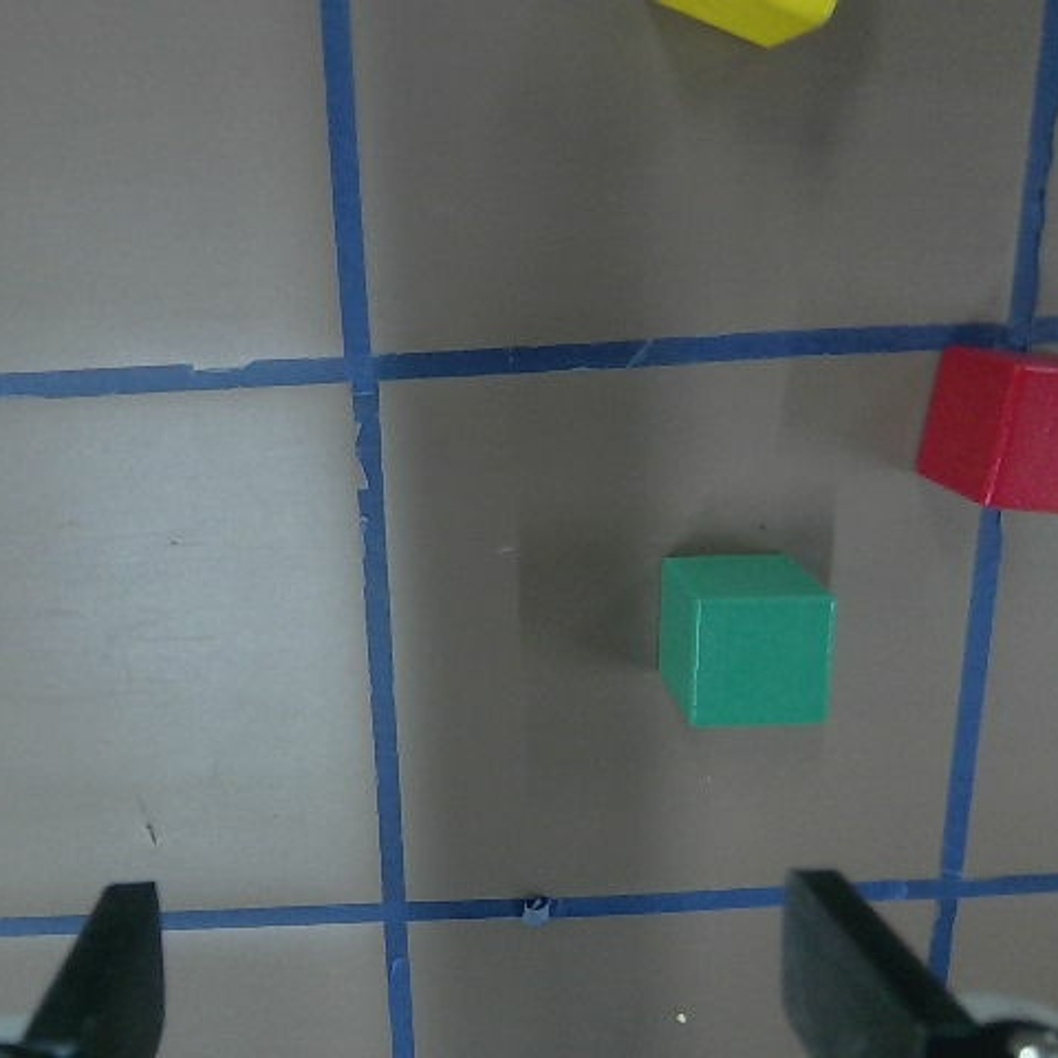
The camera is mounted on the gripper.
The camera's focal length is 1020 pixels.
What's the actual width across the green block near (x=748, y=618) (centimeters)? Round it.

6 cm

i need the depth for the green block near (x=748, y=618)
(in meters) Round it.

0.36 m

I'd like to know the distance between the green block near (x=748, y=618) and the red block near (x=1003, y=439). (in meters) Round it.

0.10 m

